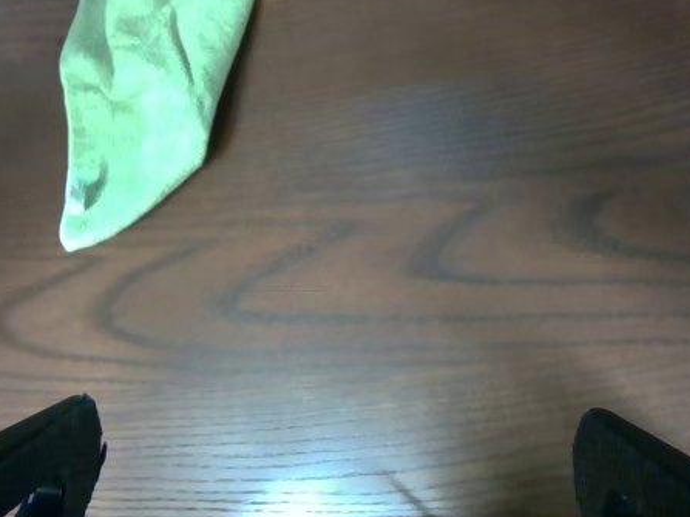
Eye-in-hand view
The distance from the camera to the spot at (244,176) is 36 centimetres.
The camera is separated from the spot at (243,514) by 32 centimetres.
From the lens, the spot at (537,108) is about 32 centimetres away.
Relative to the camera, the spot at (128,139) sits at a depth of 37 centimetres.
